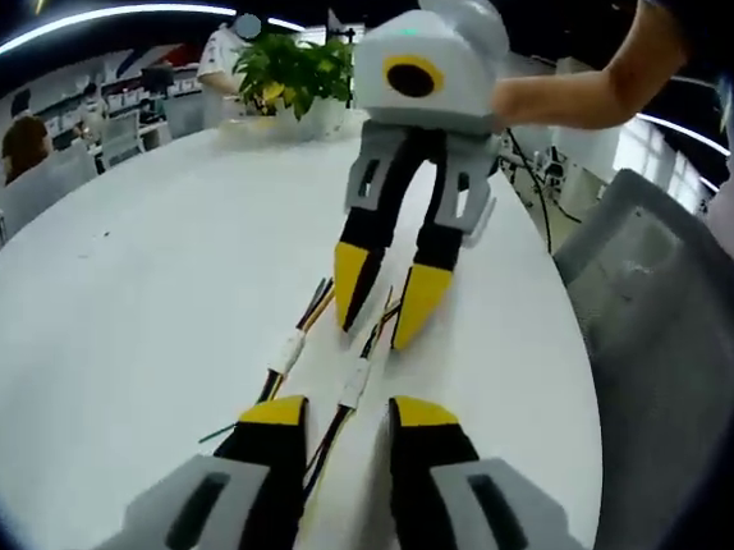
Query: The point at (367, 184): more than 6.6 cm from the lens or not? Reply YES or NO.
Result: YES
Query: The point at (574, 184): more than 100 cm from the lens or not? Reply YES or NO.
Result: YES
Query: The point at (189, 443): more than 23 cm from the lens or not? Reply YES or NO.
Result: NO
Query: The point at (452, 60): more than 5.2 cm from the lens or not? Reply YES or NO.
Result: YES
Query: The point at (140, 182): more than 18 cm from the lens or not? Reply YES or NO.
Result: YES
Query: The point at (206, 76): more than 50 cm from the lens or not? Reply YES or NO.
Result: YES
